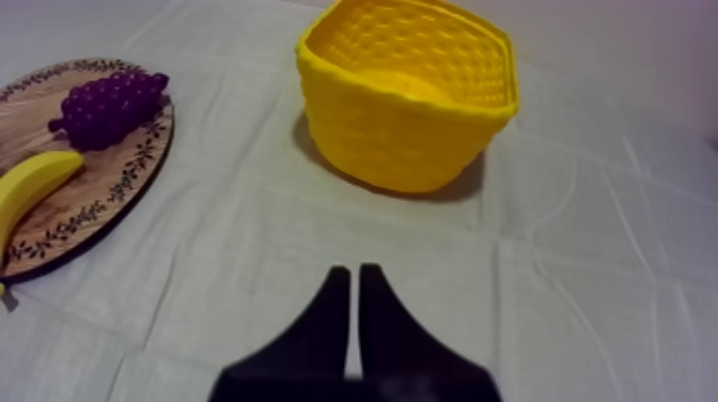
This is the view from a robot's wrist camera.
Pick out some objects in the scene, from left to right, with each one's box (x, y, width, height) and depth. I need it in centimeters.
- round wooden board: [0, 59, 174, 224], 29.7 cm
- yellow banana: [0, 151, 83, 99], 25.8 cm
- purple grape bunch: [48, 69, 121, 82], 30.4 cm
- yellow basket: [297, 0, 221, 192], 26.9 cm

